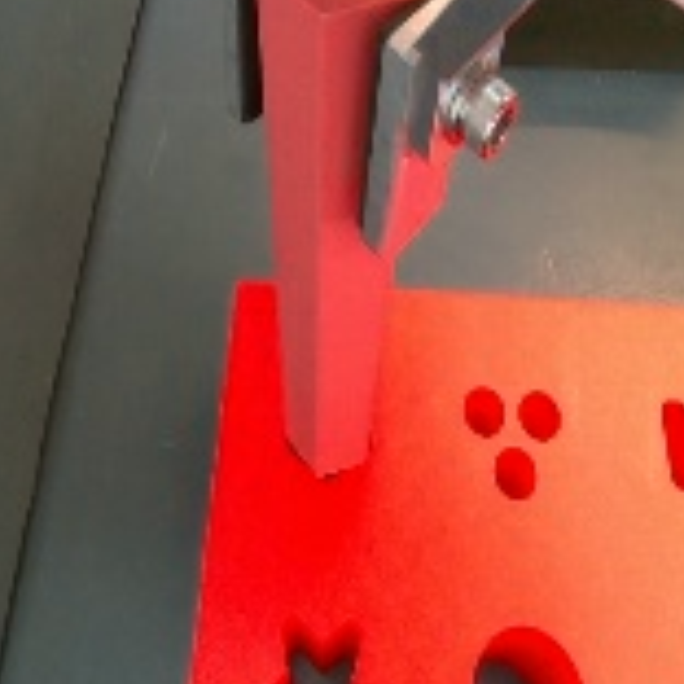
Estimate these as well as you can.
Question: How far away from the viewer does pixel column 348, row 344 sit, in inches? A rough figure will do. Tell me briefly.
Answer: Pixel column 348, row 344 sits 7 in from the camera.

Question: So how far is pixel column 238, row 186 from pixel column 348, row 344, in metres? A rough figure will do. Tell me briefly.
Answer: The straight-line distance between pixel column 238, row 186 and pixel column 348, row 344 is 0.19 m.

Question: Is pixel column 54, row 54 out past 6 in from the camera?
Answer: yes

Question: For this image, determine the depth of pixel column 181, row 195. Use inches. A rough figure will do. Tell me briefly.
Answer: Pixel column 181, row 195 sits 14 in from the camera.

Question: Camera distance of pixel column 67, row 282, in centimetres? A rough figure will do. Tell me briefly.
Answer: In this image, the depth of pixel column 67, row 282 is roughly 32 cm.

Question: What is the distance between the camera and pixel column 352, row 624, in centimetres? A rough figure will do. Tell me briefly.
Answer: Along the camera's viewing axis, pixel column 352, row 624 is 23 cm out.

